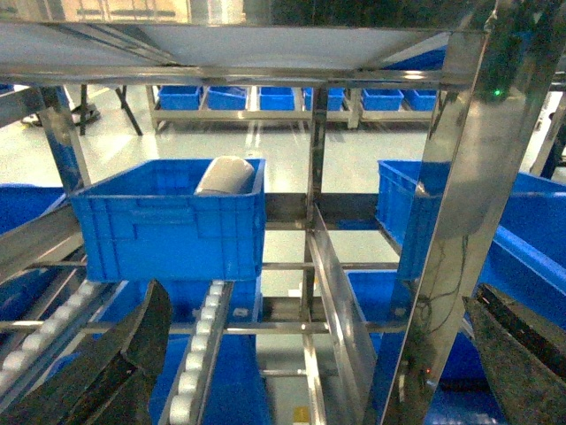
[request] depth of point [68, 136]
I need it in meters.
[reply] 0.909
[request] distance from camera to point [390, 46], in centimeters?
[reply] 25.8
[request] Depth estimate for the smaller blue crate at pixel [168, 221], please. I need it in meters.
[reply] 0.599
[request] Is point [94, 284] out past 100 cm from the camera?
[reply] No
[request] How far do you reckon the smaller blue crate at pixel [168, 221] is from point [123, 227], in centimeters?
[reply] 8.0
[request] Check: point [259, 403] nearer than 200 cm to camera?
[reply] Yes
